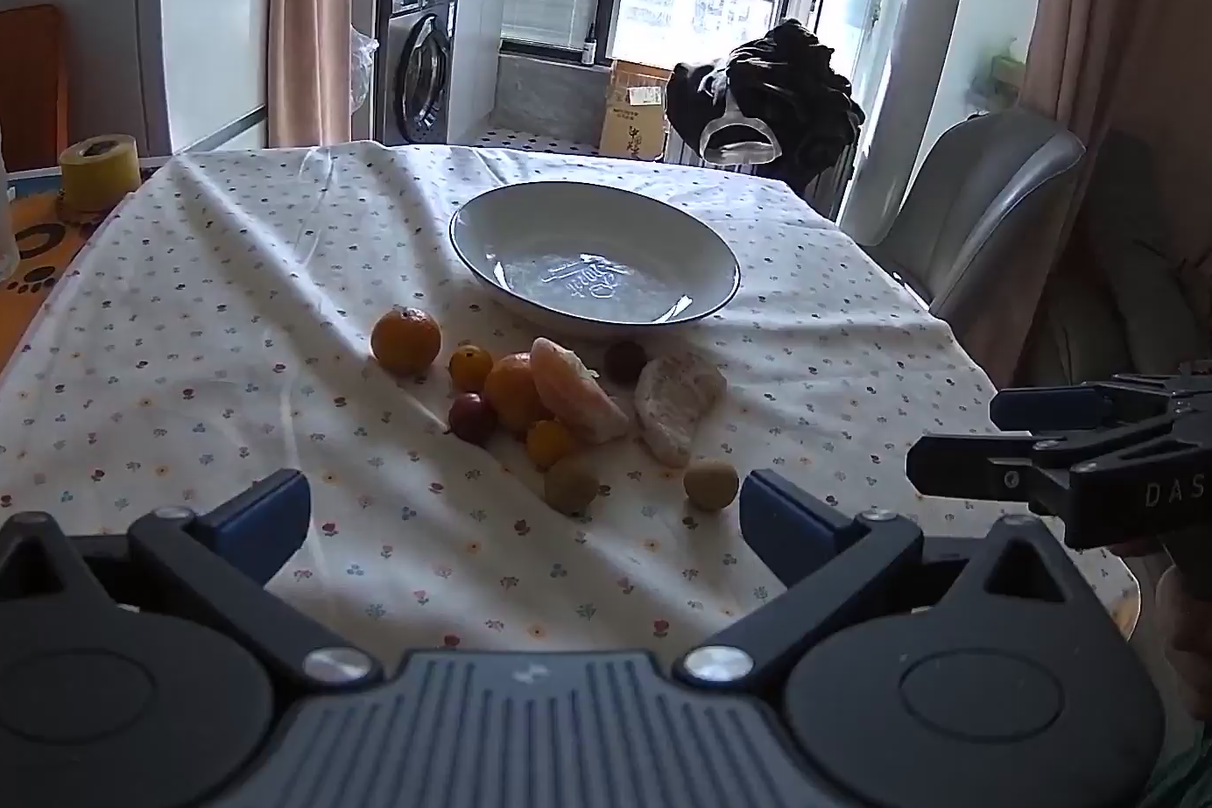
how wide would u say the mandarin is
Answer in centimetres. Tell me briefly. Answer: Probably around 4 centimeters.
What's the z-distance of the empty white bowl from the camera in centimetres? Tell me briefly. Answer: The depth is 49 centimeters.
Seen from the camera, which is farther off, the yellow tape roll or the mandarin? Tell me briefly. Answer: The yellow tape roll, I'd say.
